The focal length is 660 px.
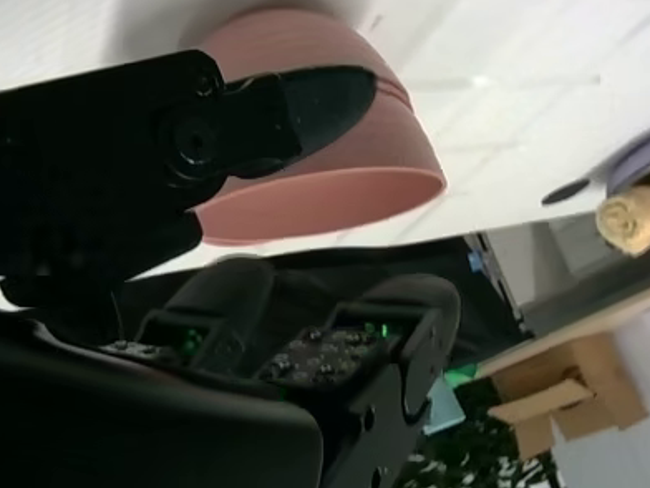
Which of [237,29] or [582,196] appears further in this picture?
[582,196]

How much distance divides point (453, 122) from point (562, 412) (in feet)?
6.87

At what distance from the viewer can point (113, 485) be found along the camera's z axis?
0.07 metres

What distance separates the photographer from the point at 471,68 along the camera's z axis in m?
0.43

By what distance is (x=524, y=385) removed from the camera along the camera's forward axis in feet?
7.64

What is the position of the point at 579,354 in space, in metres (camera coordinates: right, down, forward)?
(0.874, 0.379, 2.214)

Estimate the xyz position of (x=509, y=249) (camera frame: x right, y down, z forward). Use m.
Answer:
(0.605, 0.019, 2.126)

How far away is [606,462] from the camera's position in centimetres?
231.0

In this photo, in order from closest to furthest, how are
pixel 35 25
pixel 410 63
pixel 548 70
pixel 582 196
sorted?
pixel 35 25 < pixel 410 63 < pixel 548 70 < pixel 582 196

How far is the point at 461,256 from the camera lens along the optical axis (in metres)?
1.19

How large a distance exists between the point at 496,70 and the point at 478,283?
79.9cm

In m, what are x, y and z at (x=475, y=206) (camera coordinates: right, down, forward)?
(0.165, -0.041, 0.718)

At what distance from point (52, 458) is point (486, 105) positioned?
0.47 m

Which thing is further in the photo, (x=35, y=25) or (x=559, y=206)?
(x=559, y=206)

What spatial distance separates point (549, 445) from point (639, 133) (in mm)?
1983

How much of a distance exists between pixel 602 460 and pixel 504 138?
7.006 feet

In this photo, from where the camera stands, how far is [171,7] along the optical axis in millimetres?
286

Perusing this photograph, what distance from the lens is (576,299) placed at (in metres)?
2.07

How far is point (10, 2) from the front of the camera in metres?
0.25

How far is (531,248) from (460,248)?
1.03 metres

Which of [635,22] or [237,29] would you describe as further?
[635,22]

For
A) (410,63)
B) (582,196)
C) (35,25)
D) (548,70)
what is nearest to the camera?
(35,25)

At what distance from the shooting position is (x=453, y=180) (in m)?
0.62
